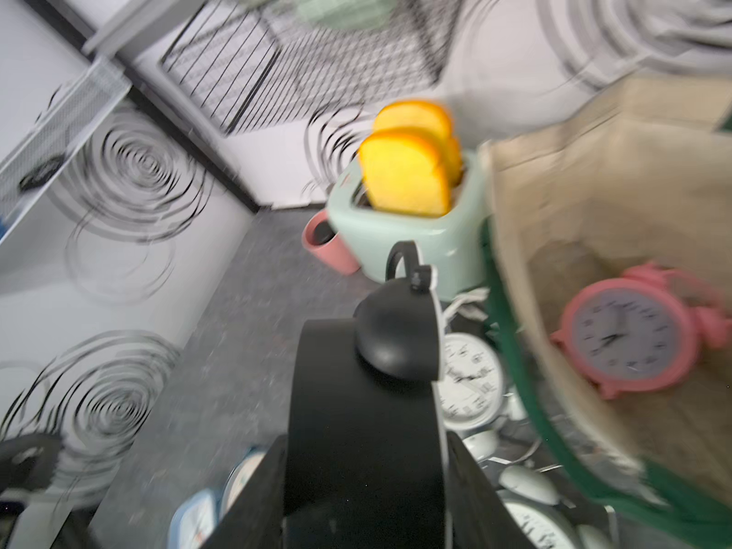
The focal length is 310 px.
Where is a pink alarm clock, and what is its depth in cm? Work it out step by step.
Pixel: (628, 336)
Opposite edges: (583, 374), (700, 280)
Apparent size = √((700 − 583)² + (374 − 280)²) = 150 px
Physical size ≈ 14.6 cm
Depth = focal length × physical size ÷ apparent size = 310 × 14.6 ÷ 150 = 30.2 cm
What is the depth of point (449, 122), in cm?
32.1
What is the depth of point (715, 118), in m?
0.220
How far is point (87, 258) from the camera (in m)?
0.606
